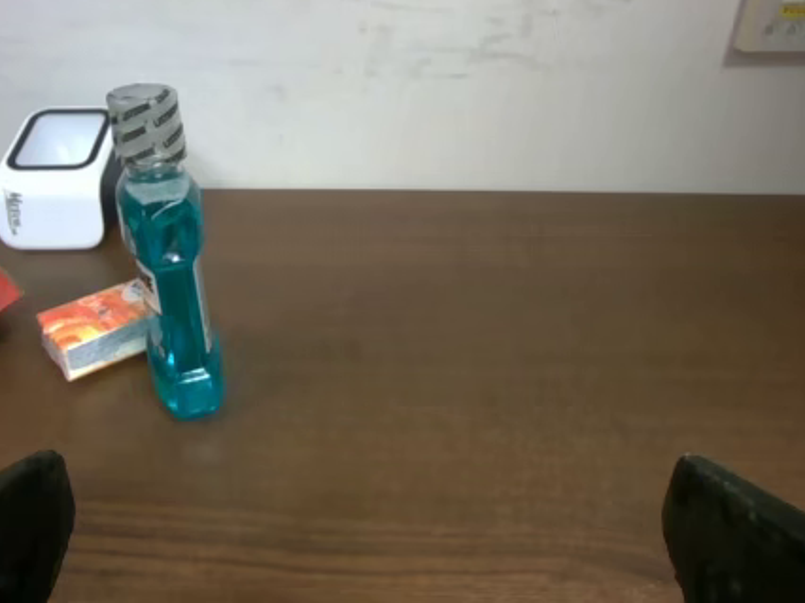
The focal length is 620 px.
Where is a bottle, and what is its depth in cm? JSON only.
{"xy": [157, 195], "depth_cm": 27.8}
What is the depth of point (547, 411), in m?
0.348
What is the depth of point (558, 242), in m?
0.529
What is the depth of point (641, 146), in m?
0.604
